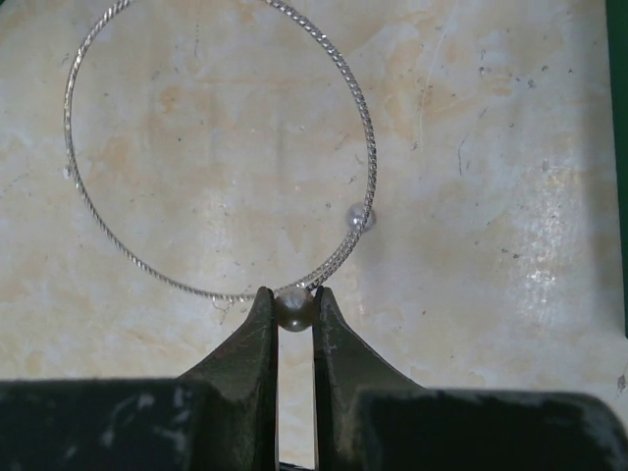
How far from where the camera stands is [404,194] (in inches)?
8.04

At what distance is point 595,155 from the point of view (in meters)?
0.179

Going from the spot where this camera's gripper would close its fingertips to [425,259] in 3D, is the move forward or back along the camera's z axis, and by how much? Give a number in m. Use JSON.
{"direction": "forward", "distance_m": 0.058}

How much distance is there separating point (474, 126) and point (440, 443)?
18.3cm

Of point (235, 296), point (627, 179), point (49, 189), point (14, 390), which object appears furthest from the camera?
point (49, 189)

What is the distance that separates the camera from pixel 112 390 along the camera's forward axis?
33 mm

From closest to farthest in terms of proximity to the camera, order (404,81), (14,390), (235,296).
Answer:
1. (14,390)
2. (404,81)
3. (235,296)

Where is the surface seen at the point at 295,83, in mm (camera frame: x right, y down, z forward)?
(-9, -75, 209)

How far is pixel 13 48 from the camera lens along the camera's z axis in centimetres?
25.1

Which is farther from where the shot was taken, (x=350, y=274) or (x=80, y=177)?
(x=80, y=177)

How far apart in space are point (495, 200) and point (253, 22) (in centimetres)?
14.5

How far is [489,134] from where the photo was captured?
0.189 m

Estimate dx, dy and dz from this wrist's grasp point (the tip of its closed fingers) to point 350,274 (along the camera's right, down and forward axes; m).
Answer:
(0.023, -0.002, 0.070)

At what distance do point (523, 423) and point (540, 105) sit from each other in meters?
0.185

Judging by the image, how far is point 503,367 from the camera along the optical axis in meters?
0.206

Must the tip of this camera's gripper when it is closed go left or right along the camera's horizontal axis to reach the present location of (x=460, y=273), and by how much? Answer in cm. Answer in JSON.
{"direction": "right", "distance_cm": 7.5}

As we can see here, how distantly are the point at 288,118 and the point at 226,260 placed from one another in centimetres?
8.5

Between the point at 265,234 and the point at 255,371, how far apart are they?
15.2 centimetres

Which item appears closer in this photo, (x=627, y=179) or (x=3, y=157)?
(x=627, y=179)

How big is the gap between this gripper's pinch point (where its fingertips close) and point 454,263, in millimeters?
91

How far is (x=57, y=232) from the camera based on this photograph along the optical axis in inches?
10.53

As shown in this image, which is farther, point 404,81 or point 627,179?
point 404,81

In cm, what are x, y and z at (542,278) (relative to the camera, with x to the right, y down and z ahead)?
(10.5, 2.0, 19.4)

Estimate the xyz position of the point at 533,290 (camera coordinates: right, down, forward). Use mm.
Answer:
(102, 26, 196)

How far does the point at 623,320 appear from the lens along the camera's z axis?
0.187 m

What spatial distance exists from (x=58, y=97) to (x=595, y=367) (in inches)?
12.61

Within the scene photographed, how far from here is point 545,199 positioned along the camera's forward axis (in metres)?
0.188
